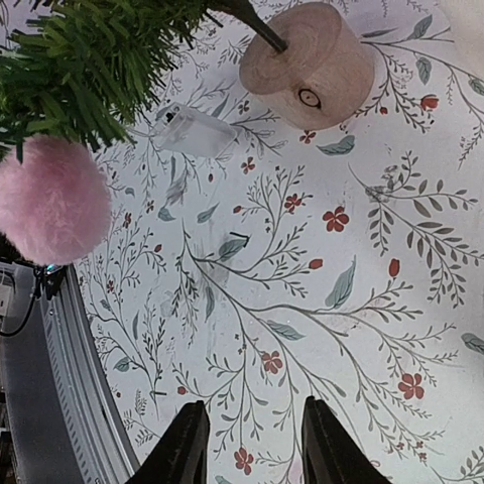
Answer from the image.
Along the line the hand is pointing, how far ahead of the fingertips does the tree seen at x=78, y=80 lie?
1.9 cm.
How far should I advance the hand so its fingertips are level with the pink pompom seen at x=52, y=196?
4.3 cm.
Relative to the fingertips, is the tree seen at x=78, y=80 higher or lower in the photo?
Higher.
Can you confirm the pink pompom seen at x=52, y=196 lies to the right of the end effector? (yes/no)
No.
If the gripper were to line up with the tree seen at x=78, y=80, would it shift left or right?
Left.
